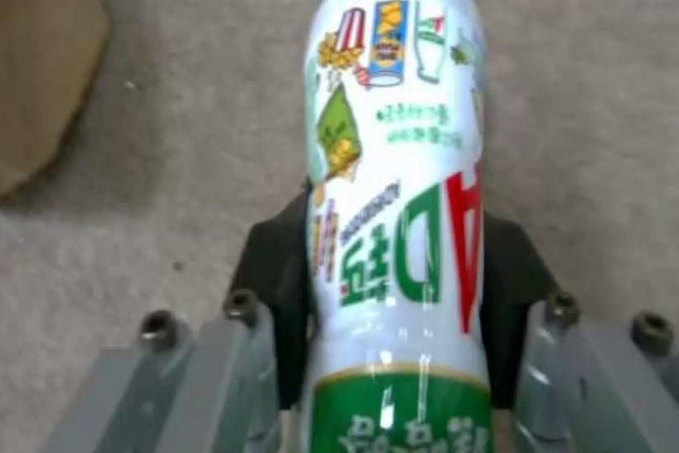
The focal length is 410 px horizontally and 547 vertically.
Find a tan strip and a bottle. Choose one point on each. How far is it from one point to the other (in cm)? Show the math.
Tan strip: pixel (406, 367), depth: about 8.7 cm
Bottle: pixel (395, 392), depth: about 8.6 cm
Difference across the image: about 0.4 cm
Depth difference = 8.7 - 8.6 = 0.1 cm
Distance = sqrt(difference across the image^2 + depth difference^2) = sqrt(0.4^2 + 0.1^2) = 0.4 cm
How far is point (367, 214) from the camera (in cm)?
9.5
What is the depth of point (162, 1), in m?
0.186
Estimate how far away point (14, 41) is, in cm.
14.9
